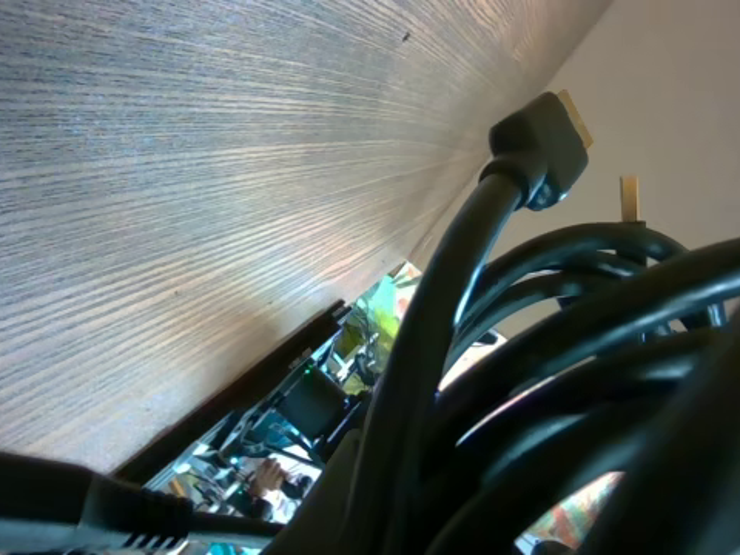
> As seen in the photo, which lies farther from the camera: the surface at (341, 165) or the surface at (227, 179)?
The surface at (341, 165).
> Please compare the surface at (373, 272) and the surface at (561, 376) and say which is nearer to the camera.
The surface at (561, 376).
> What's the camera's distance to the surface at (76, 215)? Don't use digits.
One hundred twenty-nine millimetres.
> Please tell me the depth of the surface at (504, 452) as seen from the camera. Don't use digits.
Seventy-five millimetres.
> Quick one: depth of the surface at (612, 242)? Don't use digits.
One hundred ten millimetres.
